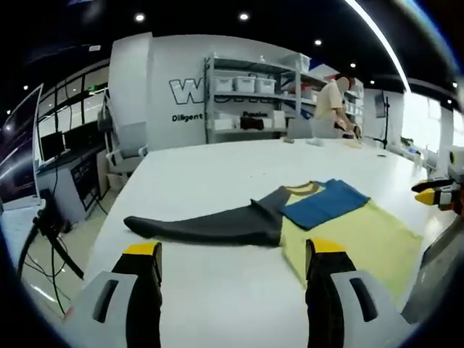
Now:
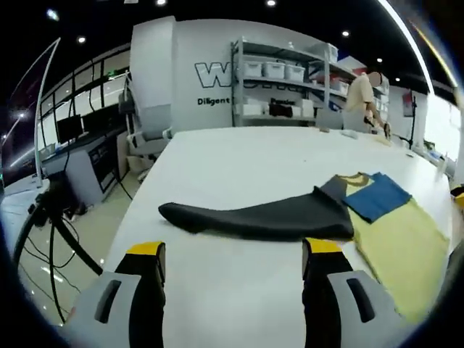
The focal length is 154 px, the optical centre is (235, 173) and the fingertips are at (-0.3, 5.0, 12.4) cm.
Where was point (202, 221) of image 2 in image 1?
[155, 230]
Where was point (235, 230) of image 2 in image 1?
[179, 237]
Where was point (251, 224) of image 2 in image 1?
[190, 232]
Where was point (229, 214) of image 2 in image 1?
[176, 225]
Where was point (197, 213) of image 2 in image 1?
[151, 224]
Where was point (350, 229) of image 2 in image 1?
[275, 236]
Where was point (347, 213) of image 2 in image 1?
[280, 222]
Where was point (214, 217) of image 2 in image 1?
[165, 228]
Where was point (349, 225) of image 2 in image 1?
[276, 232]
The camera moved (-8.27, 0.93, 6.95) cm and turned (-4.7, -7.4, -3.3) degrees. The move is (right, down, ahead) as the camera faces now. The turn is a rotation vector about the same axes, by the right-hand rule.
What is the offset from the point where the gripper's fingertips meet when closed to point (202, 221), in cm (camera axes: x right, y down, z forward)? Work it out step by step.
In image 1: (155, 230)
Lens distortion: too large to triangulate
Depth by eye ≈ 21.7 cm
Right of the camera ≈ -4.9 cm
Down from the camera ≈ 7.0 cm
From the fingertips = (right, down, depth) - fingertips = (-4.9, 7.0, 21.7) - (-0.3, 5.0, 12.4) = (-4.6, 2.0, 9.3) cm
If I closed now, would that point be between the fingertips? no
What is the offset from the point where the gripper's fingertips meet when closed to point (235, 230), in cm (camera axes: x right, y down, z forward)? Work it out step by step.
In image 1: (179, 237)
Lens distortion: too large to triangulate
Depth by eye ≈ 21.5 cm
Right of the camera ≈ 0.0 cm
Down from the camera ≈ 8.4 cm
From the fingertips = (right, down, depth) - fingertips = (0.0, 8.4, 21.5) - (-0.3, 5.0, 12.4) = (0.3, 3.4, 9.1) cm
If I closed now, would that point be between the fingertips? no
